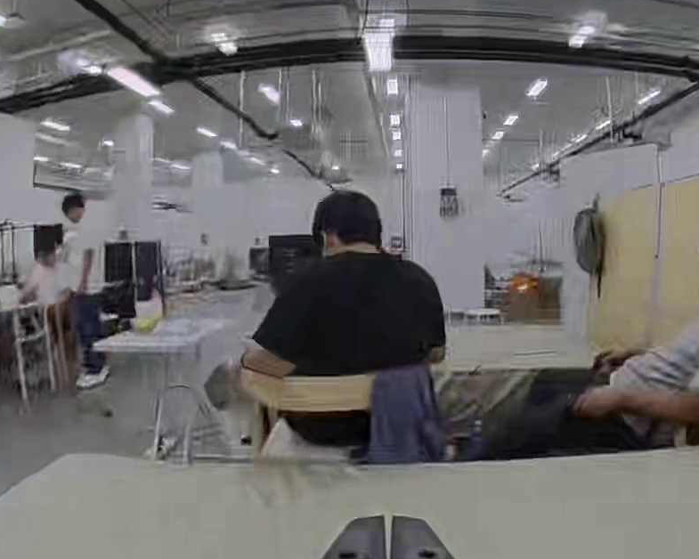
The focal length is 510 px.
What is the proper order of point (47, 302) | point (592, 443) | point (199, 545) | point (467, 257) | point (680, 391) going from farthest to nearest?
point (467, 257), point (47, 302), point (592, 443), point (680, 391), point (199, 545)

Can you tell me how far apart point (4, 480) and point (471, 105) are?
269.61 inches

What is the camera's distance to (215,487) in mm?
1138

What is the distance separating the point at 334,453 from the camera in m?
1.450

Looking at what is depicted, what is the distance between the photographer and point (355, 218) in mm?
1479

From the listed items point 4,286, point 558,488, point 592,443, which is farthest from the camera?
point 4,286

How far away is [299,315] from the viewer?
1.363m

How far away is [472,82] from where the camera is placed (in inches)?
268.21

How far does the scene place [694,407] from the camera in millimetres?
1220

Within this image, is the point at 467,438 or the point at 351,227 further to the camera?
the point at 467,438

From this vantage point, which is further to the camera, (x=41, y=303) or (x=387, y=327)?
(x=41, y=303)

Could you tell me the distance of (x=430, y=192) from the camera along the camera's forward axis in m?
6.925

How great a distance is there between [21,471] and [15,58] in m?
7.176

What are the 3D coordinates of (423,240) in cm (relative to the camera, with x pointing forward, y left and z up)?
(697.6, -102.5, 54.4)

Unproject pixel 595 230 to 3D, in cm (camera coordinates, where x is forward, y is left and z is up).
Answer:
(310.8, -163.8, 34.1)

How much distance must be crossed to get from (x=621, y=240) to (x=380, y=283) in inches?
86.94

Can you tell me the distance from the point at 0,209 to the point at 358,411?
6395mm

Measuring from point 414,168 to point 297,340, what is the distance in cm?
592.0

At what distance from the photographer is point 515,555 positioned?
798 millimetres

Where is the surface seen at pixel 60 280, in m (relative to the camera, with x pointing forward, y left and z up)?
(3.957, 2.516, 0.013)

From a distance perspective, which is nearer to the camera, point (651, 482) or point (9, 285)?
point (651, 482)

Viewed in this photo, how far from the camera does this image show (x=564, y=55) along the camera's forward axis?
6024 mm

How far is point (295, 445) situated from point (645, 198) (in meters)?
2.339
